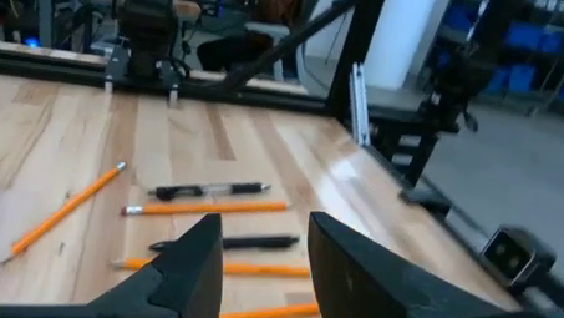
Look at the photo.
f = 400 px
From the camera's angle, does the orange pencil @ (29, 238) head right if it's pushed away from the black pen @ (171, 192)?
A: no
B: yes
A: no
If you were moving the orange pencil @ (29, 238) instead, would you move it right or left, as the camera sees it, to put it dead centre?
A: right
B: left
A: right
Measuring x from the photo's centre, increasing to the right, is the black pen @ (171, 192)'s horizontal error negative or positive?
A: positive
B: negative
B: negative
